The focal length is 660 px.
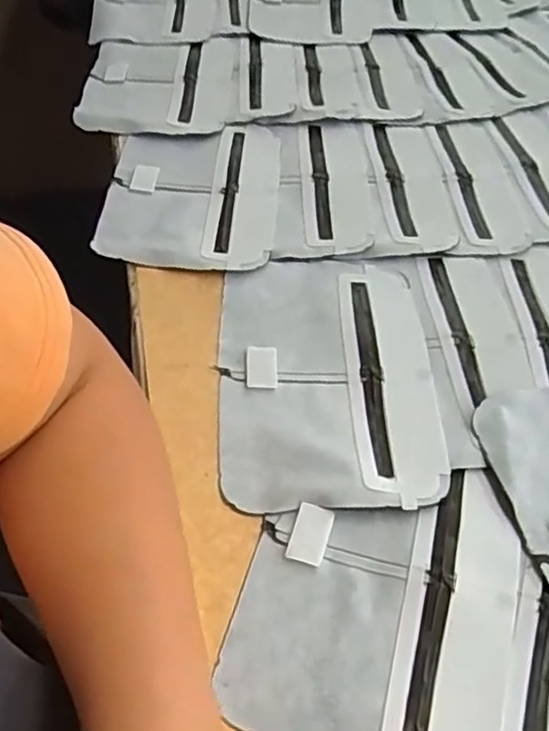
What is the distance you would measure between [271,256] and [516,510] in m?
0.233

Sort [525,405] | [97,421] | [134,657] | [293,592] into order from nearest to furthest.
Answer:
[134,657]
[97,421]
[293,592]
[525,405]

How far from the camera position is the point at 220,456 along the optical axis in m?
0.369

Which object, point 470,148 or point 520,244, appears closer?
point 520,244

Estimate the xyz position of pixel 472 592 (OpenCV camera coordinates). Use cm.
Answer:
(9.8, 11.3, 33.0)

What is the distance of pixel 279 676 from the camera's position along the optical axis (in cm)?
30.2

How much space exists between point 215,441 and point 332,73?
41.8 centimetres

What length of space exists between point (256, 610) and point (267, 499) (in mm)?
59

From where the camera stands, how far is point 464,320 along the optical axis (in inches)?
17.36

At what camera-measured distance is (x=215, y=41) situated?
0.653m

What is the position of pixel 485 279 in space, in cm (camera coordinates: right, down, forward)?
(15.0, -6.1, 47.4)

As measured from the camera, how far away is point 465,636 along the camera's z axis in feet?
1.038

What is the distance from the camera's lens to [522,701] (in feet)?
0.997

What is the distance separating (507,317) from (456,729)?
0.833ft

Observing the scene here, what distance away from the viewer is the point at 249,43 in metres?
0.640

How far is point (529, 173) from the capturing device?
1.759 ft

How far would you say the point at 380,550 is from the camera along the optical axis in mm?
343

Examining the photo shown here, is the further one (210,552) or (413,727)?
(210,552)

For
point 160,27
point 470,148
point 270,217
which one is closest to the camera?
point 270,217

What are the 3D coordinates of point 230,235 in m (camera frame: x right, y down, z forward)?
(-0.032, -0.095, 0.484)

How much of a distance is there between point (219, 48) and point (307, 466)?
1.527ft

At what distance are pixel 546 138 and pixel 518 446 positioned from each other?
343 millimetres

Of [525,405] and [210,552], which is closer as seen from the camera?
[210,552]
